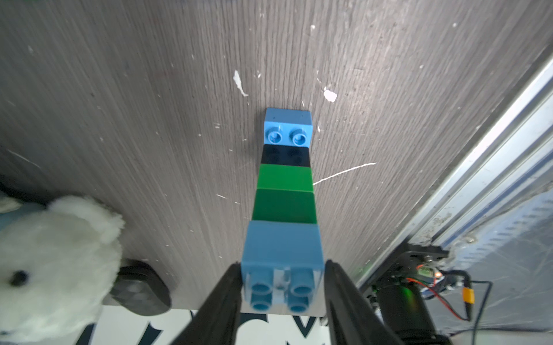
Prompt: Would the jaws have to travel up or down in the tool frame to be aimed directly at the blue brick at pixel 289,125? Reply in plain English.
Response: It's up.

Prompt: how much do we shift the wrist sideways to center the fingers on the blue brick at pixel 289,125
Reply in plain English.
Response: It's 0.2 inches to the right.

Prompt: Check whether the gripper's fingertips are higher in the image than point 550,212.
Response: Nope.

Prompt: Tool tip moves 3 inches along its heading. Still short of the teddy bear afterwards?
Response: nope

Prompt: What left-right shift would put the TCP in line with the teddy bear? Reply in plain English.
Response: It comes to 8.1 inches to the left.

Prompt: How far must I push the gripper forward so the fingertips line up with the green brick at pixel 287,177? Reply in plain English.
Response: 1.4 inches from the fingertips.

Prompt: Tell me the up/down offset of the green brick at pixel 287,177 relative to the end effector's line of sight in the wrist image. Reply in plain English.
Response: Looks like 1.3 inches up.

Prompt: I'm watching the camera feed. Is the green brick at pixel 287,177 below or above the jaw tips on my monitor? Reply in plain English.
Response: The green brick at pixel 287,177 appears above the jaw tips in the image.

